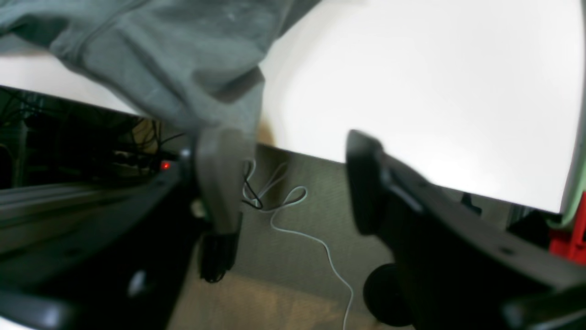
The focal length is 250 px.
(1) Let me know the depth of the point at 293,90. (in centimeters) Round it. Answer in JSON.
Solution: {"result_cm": 18}
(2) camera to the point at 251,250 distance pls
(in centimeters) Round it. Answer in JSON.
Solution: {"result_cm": 91}
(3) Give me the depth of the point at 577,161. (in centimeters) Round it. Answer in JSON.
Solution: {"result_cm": 17}
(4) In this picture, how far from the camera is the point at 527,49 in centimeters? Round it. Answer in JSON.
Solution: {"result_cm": 17}
